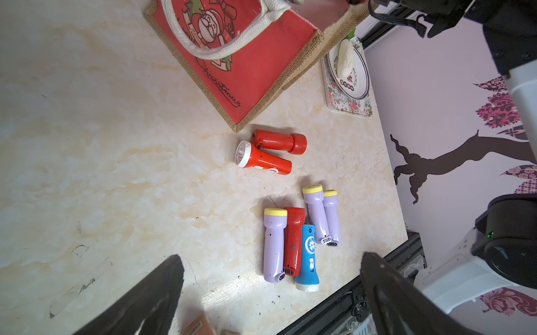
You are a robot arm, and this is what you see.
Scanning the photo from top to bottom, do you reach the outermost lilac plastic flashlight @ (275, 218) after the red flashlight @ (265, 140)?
yes
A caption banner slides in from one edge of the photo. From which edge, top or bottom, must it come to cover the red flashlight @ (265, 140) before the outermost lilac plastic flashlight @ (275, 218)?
top
